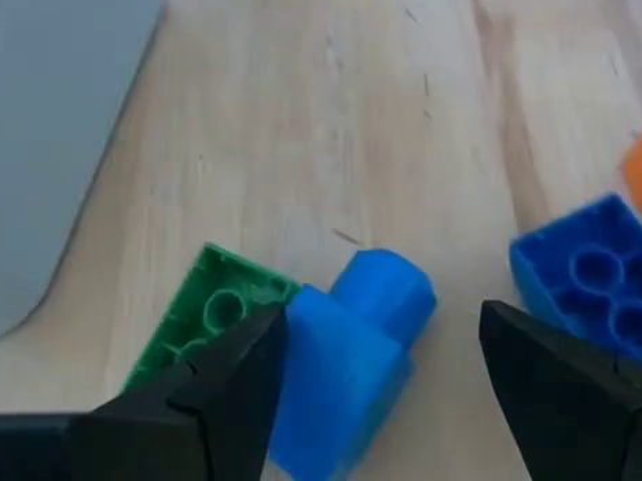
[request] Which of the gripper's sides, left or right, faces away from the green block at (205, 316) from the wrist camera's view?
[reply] right
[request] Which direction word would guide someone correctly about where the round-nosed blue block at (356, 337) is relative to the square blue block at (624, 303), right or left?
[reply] left
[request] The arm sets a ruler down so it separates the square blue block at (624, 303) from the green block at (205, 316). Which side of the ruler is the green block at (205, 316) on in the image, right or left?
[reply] left
